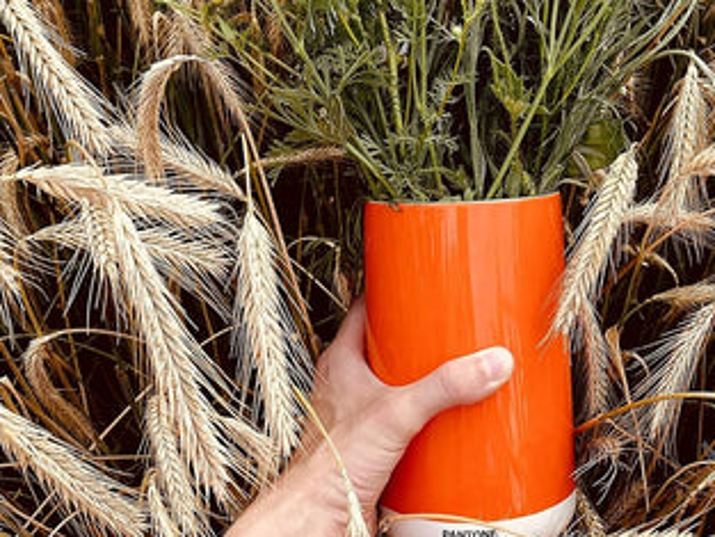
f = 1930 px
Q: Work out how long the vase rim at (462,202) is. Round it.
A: Estimated 0.11 m.
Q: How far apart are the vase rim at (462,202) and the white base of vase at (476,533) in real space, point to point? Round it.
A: Around 0.19 m.
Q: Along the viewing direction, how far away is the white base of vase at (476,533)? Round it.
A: About 1.10 m from the camera.
